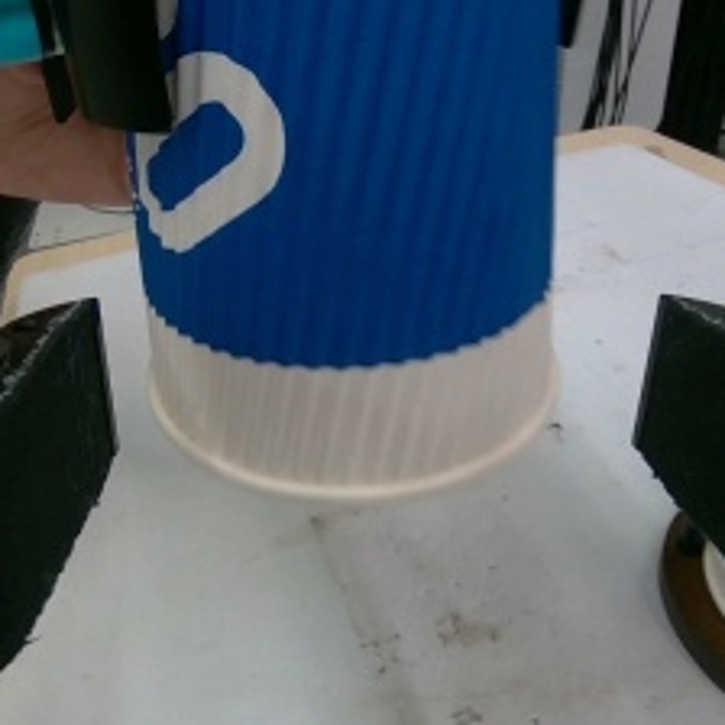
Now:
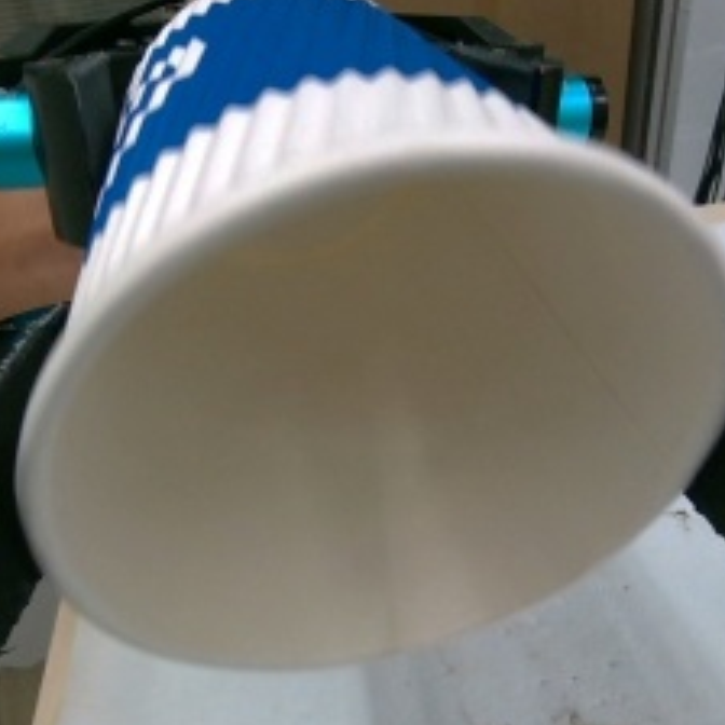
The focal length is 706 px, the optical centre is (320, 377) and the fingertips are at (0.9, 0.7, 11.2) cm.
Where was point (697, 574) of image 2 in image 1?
[568, 480]
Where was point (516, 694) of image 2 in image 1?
[404, 604]
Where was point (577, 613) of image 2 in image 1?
[460, 525]
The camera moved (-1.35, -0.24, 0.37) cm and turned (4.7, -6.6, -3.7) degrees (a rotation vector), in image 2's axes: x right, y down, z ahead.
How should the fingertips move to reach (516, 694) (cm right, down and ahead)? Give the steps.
Match in image 1: (404, 604)
Lens distortion: small
Without the rotation = (404, 604) rotated by (-4.7, 6.6, 3.7) degrees = (474, 683)
Shift in x = 474 - 516 = -42 px
Pixels from centre = 474 - 320 = 154 px
Depth = (focal length · move right - pixels from centre · move ahead) / shift = (706 · (-1.35) - 154 · 0.37) / (-42) = (-953.1 - 56.98) / (-42) = -1010.08 / (-42) = 24.0 cm
Right of the camera = (x - centre x) · depth / focal length = (516 - 320) · 24.0 / 706 = 6.7 cm
Down from the camera = (y - centre y) · depth / focal length = (694 - 377) · 24.0 / 706 = 10.8 cm
Offset = (right, down, depth) - fingertips = (6.7, 10.8, 24.0) - (0.9, 0.7, 11.2) = (5.8, 10.1, 12.8) cm
Is that point where the fingertips would close? no
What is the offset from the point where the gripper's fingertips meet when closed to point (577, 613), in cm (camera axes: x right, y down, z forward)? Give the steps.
Match in image 1: (460, 525)
Lens distortion: small
Without the rotation = (460, 525) rotated by (-4.7, 6.6, 3.7) degrees = (539, 604)
Shift in x = 539 - 577 = -38 px
Pixels from centre = 539 - 320 = 219 px
Depth = (focal length · move right - pixels from centre · move ahead) / shift = (706 · (-1.35) - 219 · 0.37) / (-38) = (-953.1 - 81.03) / (-38) = -1034.13 / (-38) = 27.2 cm
Right of the camera = (x - centre x) · depth / focal length = (577 - 320) · 27.2 / 706 = 9.9 cm
Down from the camera = (y - centre y) · depth / focal length = (613 - 377) · 27.2 / 706 = 9.1 cm
Offset = (right, down, depth) - fingertips = (9.9, 9.1, 27.2) - (0.9, 0.7, 11.2) = (9.0, 8.4, 16.0) cm
Is that point where the fingertips would close? no
